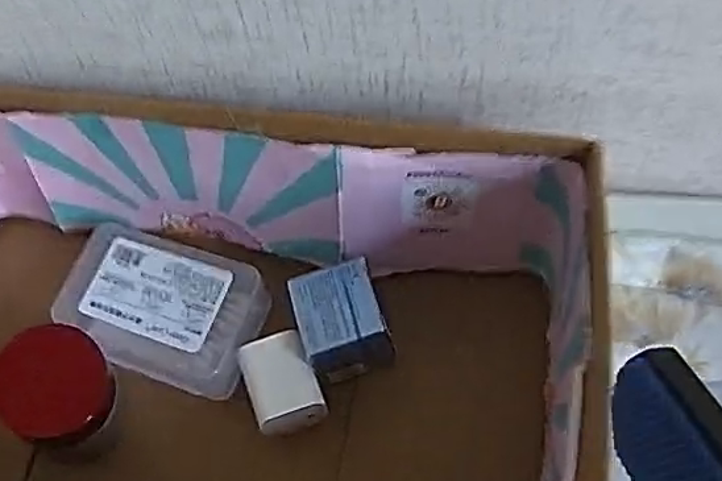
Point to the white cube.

282,385

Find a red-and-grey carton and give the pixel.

No red-and-grey carton visible

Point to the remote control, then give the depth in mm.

Not in view

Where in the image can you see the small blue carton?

339,319

